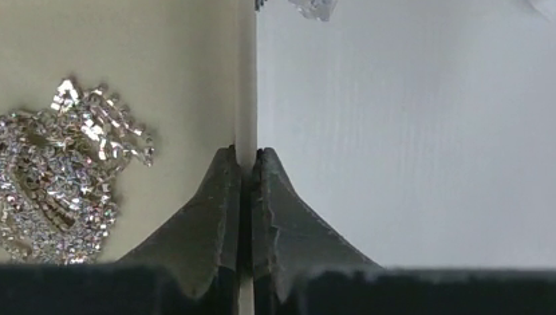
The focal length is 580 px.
(1) Can you tell how far the spot at pixel column 433, row 75 is from the camera? (in cm)
Solution: 32.1
(2) How far do you reckon the spot at pixel column 433, row 75 is from the spot at pixel column 3, row 59? (in cm)
Solution: 23.6
(3) How far is the spot at pixel column 77, row 35 from me, looking through this camera? (in cm)
Solution: 14.4
(4) how far behind the spot at pixel column 32, row 153, depth-wise, is the spot at pixel column 338, row 99? (in cm)
Solution: 15.9
(5) Is the spot at pixel column 3, row 59 nearer to the point the photo was taken from than the spot at pixel column 263, row 28? (yes/no)
Solution: yes
(6) How far is the spot at pixel column 168, row 46 from where the picture was taken? (in cm)
Solution: 14.3
(7) So how far is the spot at pixel column 168, row 46 from the spot at pixel column 338, row 99? (in cm)
Solution: 17.9
